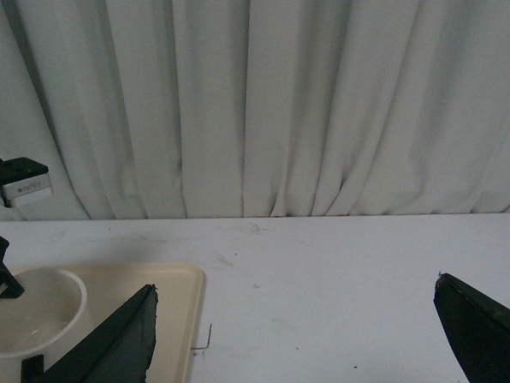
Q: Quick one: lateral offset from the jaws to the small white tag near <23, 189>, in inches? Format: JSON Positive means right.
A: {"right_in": -8.7}
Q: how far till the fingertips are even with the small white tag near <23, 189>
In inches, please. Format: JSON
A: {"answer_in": 7.9}
